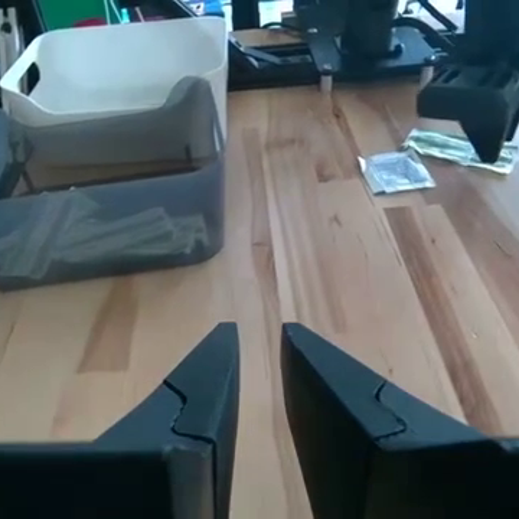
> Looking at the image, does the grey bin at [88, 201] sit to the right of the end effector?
No.
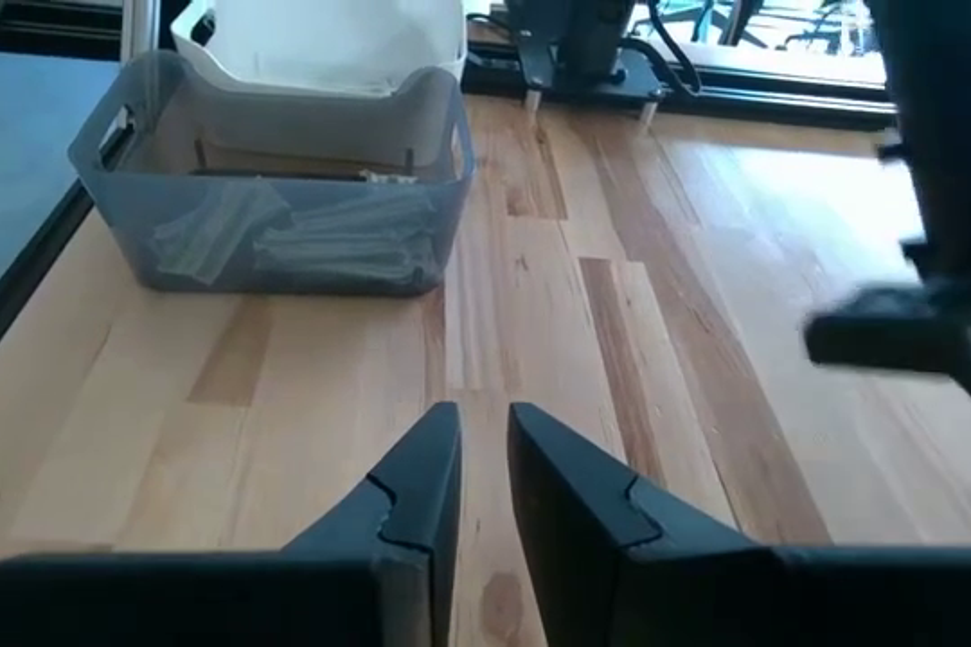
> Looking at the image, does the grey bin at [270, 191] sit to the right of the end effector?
No.
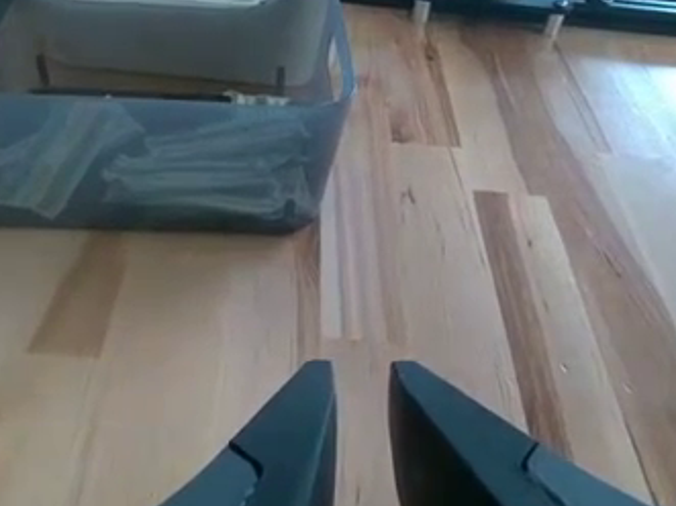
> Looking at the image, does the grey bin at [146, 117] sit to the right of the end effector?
No.
